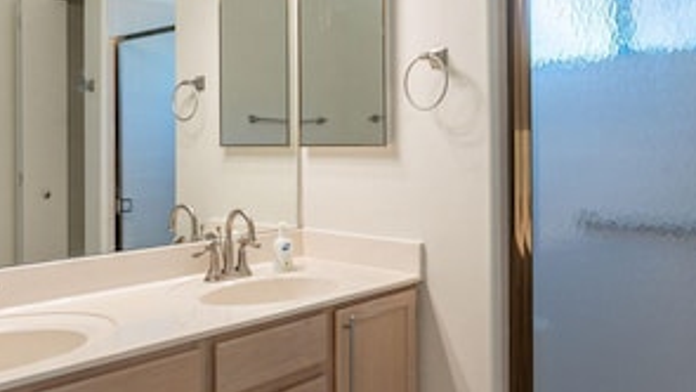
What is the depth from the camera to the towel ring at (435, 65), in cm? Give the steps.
Edges: (426, 50), (426, 112)
Actual size across the view ≈ 20.6 cm
Size in pixels = 112 - 50 = 62 px
Focal length ≈ 640 px
Distance from the camera = focal length * actual size / size in pixels = 640 * 20.6 / 62 = 212.6 cm
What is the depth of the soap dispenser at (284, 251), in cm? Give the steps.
Edges: (282, 225), (283, 272)
Actual size across the view ≈ 16.7 cm
Size in pixels = sqrt((283 - 282)^2 + (272 - 225)^2) = 47 px
Distance from the camera = focal length * actual size / size in pixels = 640 * 16.7 / 47 = 227.4 cm
